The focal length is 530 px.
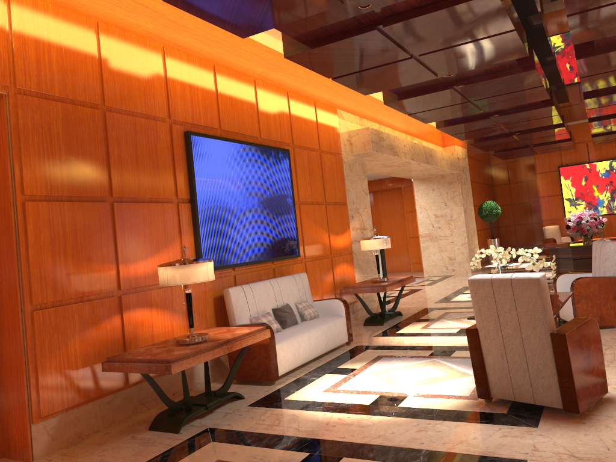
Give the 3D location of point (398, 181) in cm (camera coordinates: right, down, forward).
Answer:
(283, -89, 1669)

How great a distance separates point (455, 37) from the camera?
18.3 feet

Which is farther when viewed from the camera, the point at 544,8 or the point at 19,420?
the point at 544,8

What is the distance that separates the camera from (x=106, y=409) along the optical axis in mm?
4332

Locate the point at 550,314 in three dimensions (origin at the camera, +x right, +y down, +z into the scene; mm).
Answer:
(1606, 692, 3526)

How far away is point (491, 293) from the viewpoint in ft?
12.3

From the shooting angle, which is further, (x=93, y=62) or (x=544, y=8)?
(x=544, y=8)

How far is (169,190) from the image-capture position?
5.19 m

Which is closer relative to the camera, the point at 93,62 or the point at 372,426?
the point at 372,426

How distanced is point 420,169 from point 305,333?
7.96m

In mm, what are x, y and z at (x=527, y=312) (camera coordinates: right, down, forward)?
(1479, 694, 3595)

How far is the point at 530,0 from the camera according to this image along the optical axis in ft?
23.0

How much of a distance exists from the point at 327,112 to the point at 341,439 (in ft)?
19.1

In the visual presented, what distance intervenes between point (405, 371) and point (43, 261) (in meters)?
3.32

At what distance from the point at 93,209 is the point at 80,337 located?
3.37 feet

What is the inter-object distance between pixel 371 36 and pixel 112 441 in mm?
4236

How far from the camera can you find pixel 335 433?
3679 mm

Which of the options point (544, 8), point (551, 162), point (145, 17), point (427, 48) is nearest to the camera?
point (145, 17)

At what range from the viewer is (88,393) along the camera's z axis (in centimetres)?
415

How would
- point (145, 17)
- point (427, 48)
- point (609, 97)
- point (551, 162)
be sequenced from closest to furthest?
point (145, 17), point (427, 48), point (609, 97), point (551, 162)

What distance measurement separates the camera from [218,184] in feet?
19.0

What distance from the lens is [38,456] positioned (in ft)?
12.4

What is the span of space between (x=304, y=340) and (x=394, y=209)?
11933 mm
